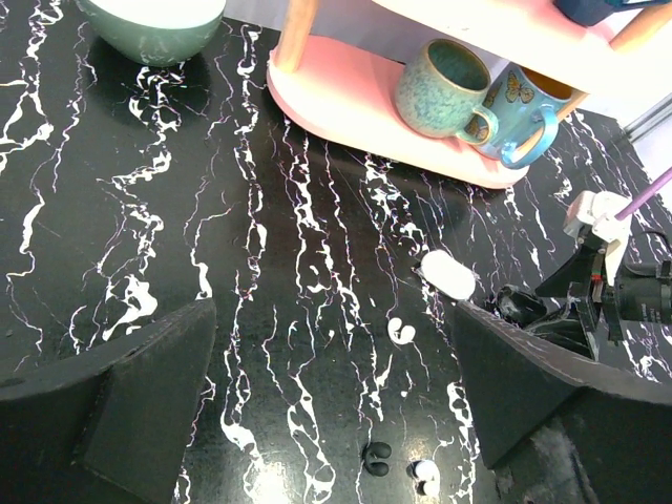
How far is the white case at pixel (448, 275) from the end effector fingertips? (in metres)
0.332 m

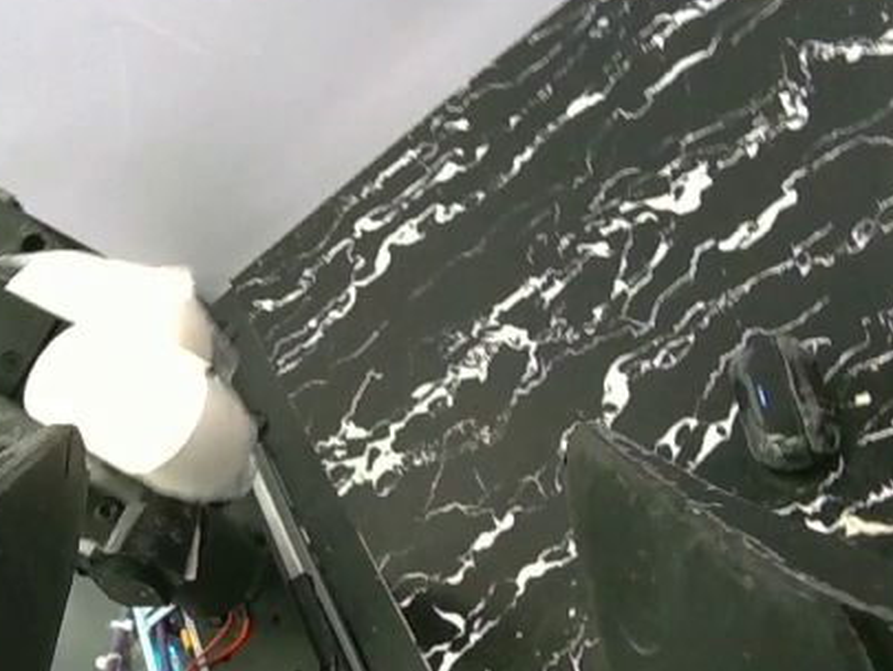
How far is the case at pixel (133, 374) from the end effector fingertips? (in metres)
0.044 m

